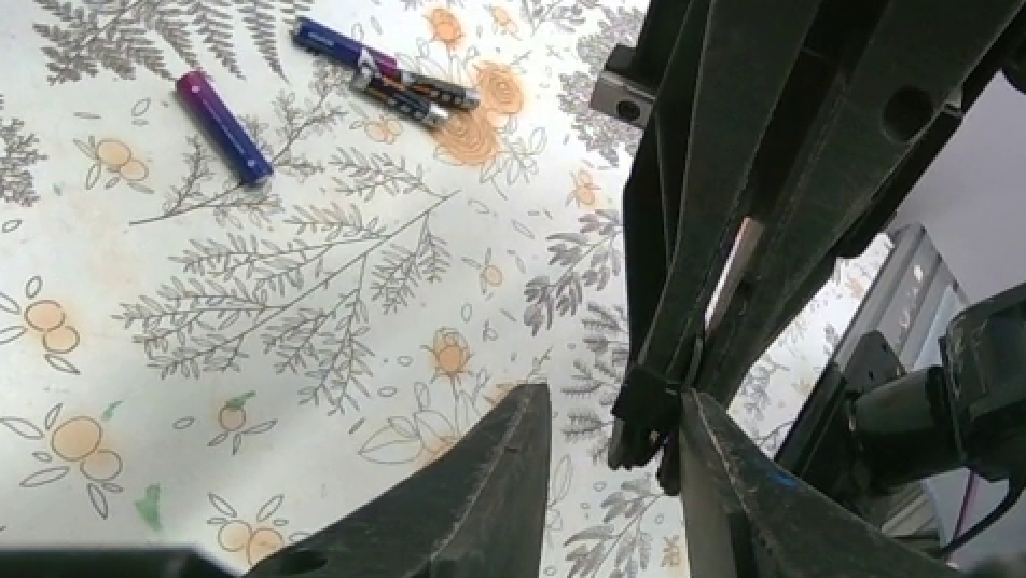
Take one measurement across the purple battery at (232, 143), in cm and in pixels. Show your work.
Actual size ≈ 4.4 cm
Opposite edges: (185, 77), (263, 185)
Apparent size = √((263 − 185)² + (185 − 77)²) = 133 px
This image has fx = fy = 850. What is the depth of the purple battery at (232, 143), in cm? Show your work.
Distance from the camera = focal length × actual size / apparent size = 850 × 4.4 / 133 = 28.1 cm
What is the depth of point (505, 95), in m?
0.420
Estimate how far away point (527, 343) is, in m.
0.365
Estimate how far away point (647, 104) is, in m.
0.198
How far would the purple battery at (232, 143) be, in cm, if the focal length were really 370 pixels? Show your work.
Distance from the camera = focal length × actual size / apparent size = 370 × 4.4 / 133 = 12.2 cm
